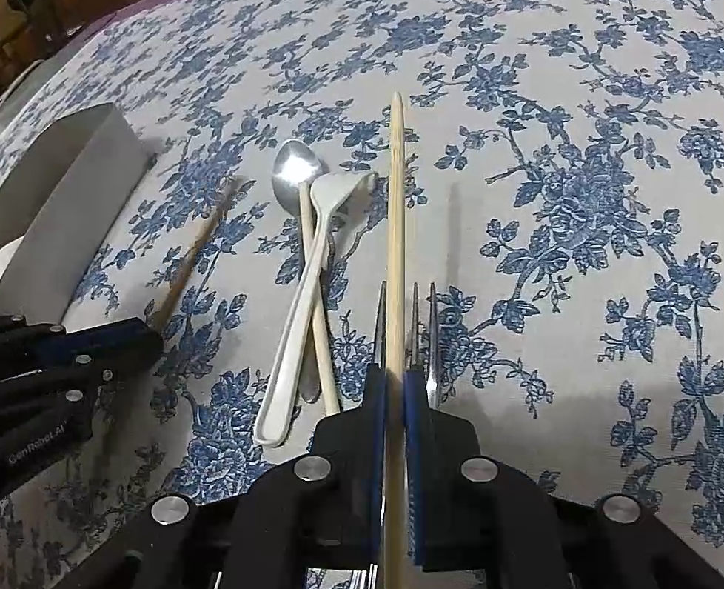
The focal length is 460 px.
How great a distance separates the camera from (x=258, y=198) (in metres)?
0.252

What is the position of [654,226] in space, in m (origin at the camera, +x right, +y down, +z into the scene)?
(0.131, -0.029, 0.173)

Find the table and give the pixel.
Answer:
(657, 213)

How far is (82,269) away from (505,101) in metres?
0.290

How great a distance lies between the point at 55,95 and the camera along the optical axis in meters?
0.549

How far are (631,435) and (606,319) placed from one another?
47 mm

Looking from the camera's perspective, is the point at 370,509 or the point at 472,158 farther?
the point at 472,158

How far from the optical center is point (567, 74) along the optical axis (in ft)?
0.796

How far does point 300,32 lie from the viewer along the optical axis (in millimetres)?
369

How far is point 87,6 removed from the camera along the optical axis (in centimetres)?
136.6

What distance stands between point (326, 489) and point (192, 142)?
0.984 ft

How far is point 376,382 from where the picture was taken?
113 mm

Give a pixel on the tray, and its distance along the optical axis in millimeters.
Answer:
[79,198], 255 millimeters

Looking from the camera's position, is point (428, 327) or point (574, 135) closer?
point (428, 327)

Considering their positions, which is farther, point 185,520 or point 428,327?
point 428,327

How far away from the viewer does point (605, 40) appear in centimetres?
25.5

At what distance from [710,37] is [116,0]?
6.227 ft

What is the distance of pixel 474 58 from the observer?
0.274 meters

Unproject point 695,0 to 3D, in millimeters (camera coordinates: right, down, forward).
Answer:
(300, -265, 265)
